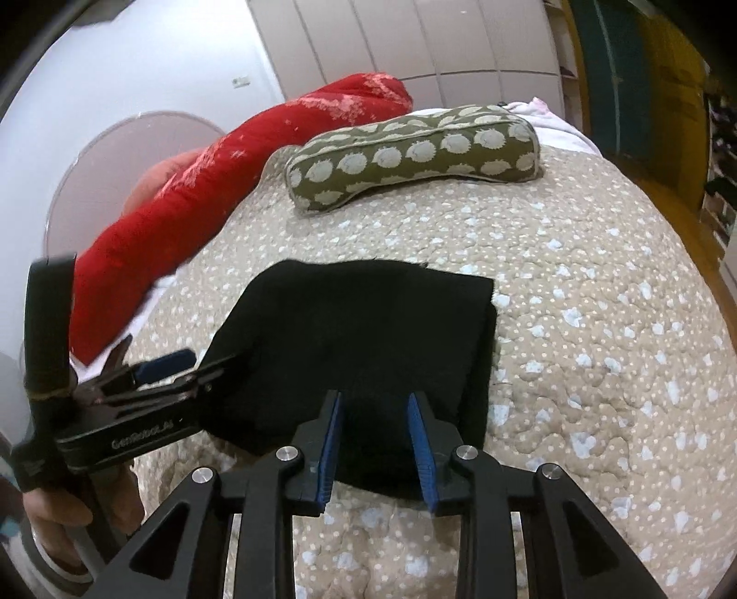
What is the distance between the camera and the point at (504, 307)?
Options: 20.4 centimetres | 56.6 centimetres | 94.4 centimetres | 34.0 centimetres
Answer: 20.4 centimetres
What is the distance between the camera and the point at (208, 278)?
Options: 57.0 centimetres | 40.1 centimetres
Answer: 40.1 centimetres
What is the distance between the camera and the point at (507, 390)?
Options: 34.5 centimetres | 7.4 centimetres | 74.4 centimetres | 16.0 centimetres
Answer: 16.0 centimetres
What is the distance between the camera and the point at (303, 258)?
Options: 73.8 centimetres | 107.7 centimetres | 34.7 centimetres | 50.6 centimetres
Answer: 34.7 centimetres
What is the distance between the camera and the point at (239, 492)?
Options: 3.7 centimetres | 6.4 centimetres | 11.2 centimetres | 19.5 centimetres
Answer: 6.4 centimetres
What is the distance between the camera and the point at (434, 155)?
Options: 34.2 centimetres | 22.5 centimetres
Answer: 34.2 centimetres
